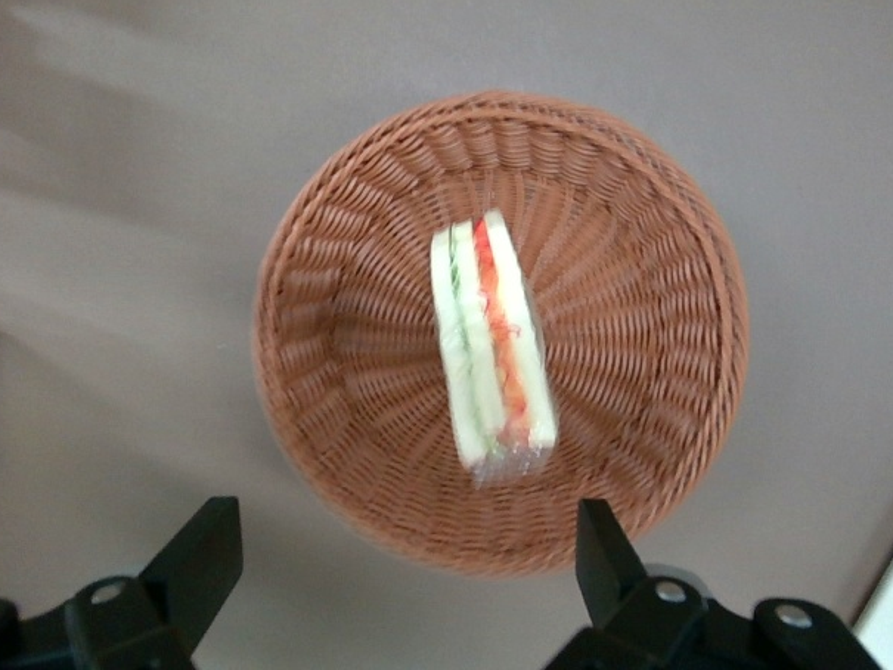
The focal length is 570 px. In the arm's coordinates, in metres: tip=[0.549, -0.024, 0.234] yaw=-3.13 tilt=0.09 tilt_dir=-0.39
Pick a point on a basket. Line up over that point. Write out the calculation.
Basket: pixel (628, 257)
Going straight down, the gripper lands at: (449, 397)
Offset right in the image ≈ 0.107 m
Offset up in the image ≈ 0.066 m
Image right, in the arm's axes = (cos(yaw), sin(yaw)) = (cos(-3.13), sin(-3.13)) = (-1.000, -0.012)
Image up, in the arm's axes = (-sin(yaw), cos(yaw)) = (0.012, -1.000)
Move = offset right × image right + offset up × image up = 0.107 × (-1.000, -0.012) + 0.066 × (0.012, -1.000) = (-0.106, -0.067) m
Target = tip + move = (0.549, -0.024) + (-0.106, -0.067) = (0.443, -0.091) m
Distance to move = √((-0.106)² + (-0.067)²) = 0.125 m
Lined up before moving (within 0.02 m)? 0.125 ≥ 0.02, so no
